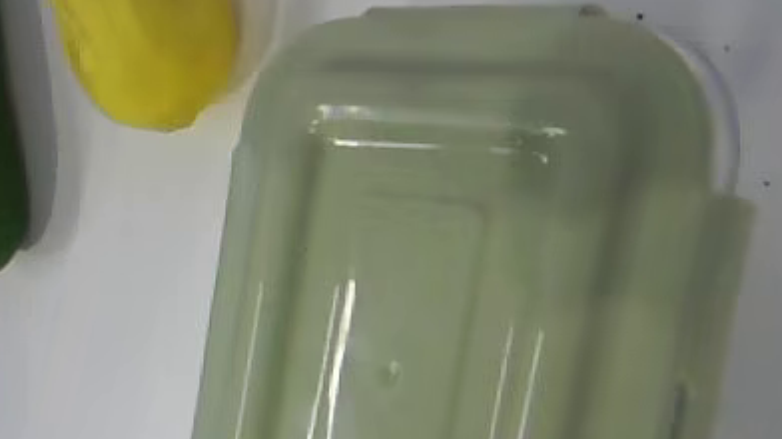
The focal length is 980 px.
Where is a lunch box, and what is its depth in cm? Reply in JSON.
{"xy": [451, 382], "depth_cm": 19.2}
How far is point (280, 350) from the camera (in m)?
0.21
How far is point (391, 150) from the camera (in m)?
0.20
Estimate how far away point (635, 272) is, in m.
0.18
